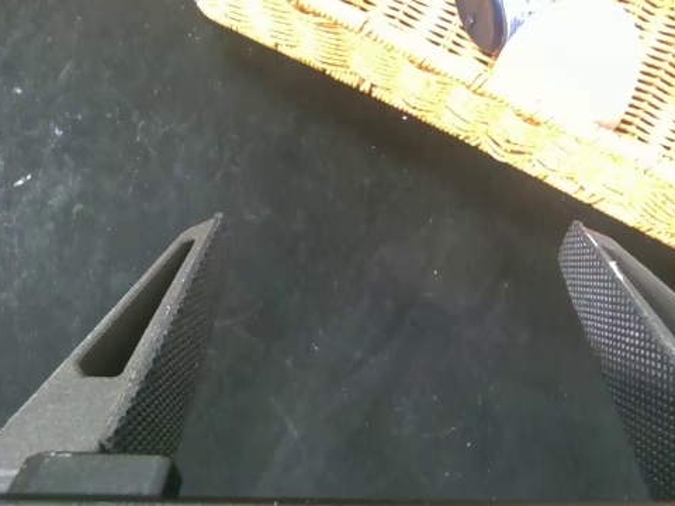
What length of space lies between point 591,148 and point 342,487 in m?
0.204

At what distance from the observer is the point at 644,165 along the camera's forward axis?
181 mm

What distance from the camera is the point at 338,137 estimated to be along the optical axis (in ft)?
0.867

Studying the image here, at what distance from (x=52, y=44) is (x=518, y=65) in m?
0.277

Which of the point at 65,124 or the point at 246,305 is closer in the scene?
the point at 246,305

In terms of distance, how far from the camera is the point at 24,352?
0.874ft

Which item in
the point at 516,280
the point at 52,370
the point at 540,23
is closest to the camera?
the point at 540,23

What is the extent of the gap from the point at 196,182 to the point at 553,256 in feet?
0.675

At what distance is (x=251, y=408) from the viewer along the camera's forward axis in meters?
0.248

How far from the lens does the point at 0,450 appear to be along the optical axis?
0.233 feet

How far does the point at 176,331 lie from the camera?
3.73 inches

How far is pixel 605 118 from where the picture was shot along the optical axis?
0.685 feet

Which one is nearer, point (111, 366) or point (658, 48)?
point (111, 366)

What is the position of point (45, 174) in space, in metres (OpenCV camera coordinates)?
(-0.173, -0.046, 0.280)

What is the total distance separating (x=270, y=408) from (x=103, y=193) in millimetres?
158

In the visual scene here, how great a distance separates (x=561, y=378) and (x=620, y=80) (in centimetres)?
14.9

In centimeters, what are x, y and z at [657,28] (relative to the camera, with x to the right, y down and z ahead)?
(18.0, -12.6, 24.6)

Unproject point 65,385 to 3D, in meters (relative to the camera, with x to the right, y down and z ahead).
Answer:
(-0.047, 0.023, 0.081)

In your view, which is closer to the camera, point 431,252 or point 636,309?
point 636,309

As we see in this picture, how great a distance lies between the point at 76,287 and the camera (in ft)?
0.881

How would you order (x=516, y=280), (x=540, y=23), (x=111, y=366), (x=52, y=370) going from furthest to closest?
(x=52, y=370), (x=516, y=280), (x=540, y=23), (x=111, y=366)

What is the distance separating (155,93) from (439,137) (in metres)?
0.171

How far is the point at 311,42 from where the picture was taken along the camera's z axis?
245 millimetres
